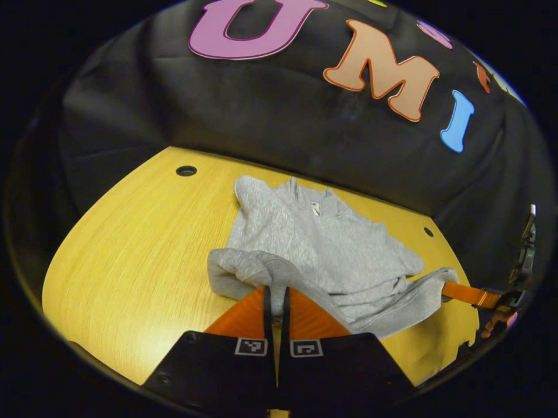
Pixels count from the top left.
- For the log: distance between the black cloth wall near (x=281, y=116) and the wooden tabletop near (x=142, y=243)? Tell me briefly.
- 0.422 metres
- Quick one: depth of the black cloth wall near (x=281, y=116)? Tell me briefly.
- 0.404 metres, roughly.
- Between the spot at pixel (x=149, y=126) and the spot at pixel (x=184, y=262), which is at greater depth? Tell me briefly.
- The spot at pixel (x=149, y=126).
- Roughly how far is the spot at pixel (x=199, y=329) from the spot at pixel (x=149, y=126) in the actual scene? Tell me briefly.
- roughly 0.580 metres
- Tell me the distance between the spot at pixel (x=370, y=273) and the spot at pixel (x=161, y=307). Tell me briefly.
- That's roughly 0.321 metres.
- Which has more distance from the camera: the spot at pixel (x=199, y=329) or the wooden tabletop near (x=142, y=243)? Tell me briefly.
- The wooden tabletop near (x=142, y=243), I'd say.
